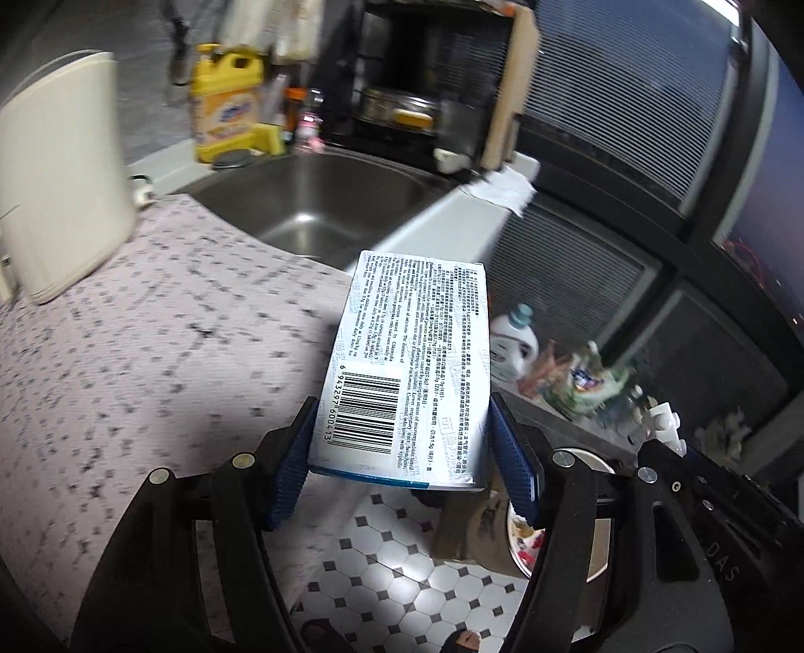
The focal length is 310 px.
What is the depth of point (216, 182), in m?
0.416
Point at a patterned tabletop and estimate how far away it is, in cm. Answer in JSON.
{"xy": [140, 352], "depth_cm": 18.5}
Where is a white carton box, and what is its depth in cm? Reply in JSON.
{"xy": [407, 370], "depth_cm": 11.7}
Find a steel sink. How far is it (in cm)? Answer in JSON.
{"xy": [312, 201], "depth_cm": 57.6}
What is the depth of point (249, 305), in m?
0.233
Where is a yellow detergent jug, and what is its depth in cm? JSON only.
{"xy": [225, 110], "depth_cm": 40.8}
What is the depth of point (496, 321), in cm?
84.0
